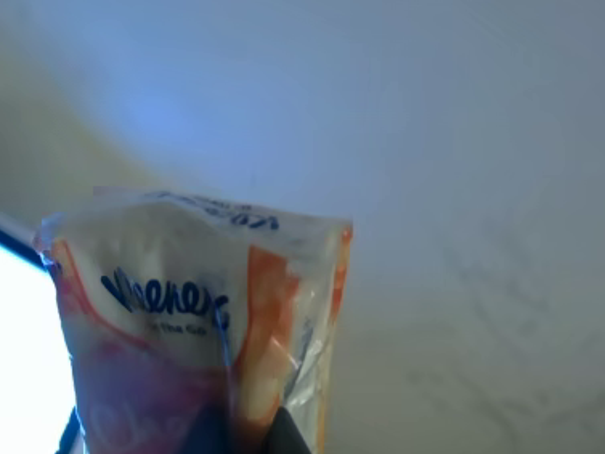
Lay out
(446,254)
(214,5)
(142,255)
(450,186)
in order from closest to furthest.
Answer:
1. (142,255)
2. (214,5)
3. (450,186)
4. (446,254)

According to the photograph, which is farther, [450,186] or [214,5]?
[450,186]

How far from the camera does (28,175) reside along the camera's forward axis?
219 millimetres

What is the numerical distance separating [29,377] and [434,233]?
183 millimetres

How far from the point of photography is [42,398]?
0.171 meters

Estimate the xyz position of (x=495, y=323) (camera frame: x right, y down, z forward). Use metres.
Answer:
(0.103, 0.052, 0.293)

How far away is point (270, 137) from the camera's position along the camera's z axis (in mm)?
217

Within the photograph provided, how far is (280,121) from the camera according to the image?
8.39 inches

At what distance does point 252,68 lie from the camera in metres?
0.199

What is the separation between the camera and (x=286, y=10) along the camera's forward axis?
0.187 m

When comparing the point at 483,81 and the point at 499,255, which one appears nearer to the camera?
the point at 483,81

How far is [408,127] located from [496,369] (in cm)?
17.5

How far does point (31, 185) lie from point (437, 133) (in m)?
0.177

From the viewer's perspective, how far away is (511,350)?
308 mm

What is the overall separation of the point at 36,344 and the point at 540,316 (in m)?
0.250

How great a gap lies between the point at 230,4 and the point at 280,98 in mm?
40

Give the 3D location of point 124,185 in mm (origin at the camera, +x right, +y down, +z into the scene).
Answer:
(-80, -19, 226)

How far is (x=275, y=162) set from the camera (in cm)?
22.5

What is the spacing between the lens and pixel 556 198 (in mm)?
243

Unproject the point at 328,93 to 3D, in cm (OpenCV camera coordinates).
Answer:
(0.9, -5.2, 20.7)

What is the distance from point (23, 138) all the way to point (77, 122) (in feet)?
0.085

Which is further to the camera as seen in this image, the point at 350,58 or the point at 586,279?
the point at 586,279

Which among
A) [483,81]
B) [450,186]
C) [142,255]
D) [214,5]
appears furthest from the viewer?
[450,186]
